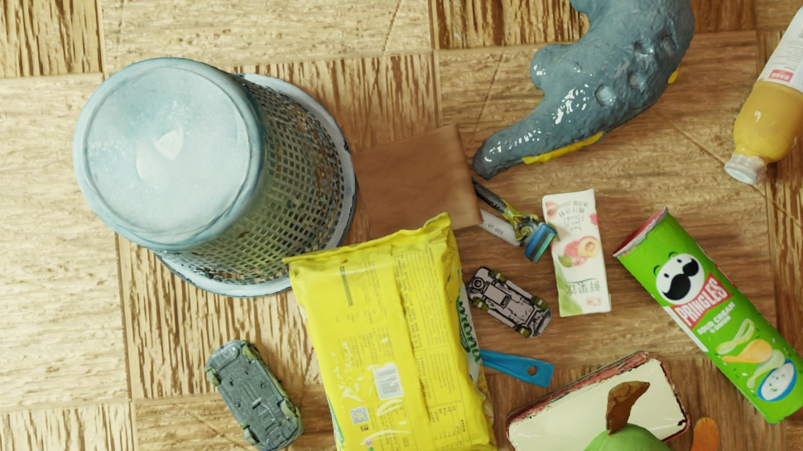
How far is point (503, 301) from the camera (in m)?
0.748
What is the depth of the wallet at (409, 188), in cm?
75.2
